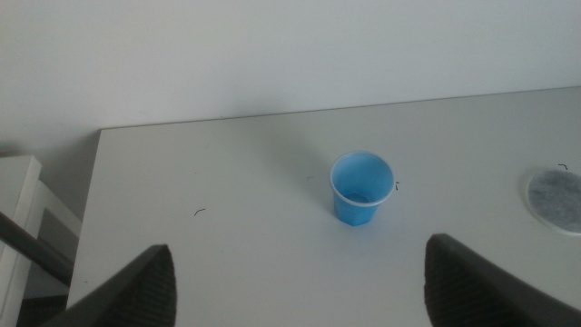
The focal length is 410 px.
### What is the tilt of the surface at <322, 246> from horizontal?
0°

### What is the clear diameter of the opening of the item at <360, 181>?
6.3 centimetres

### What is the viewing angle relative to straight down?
35°

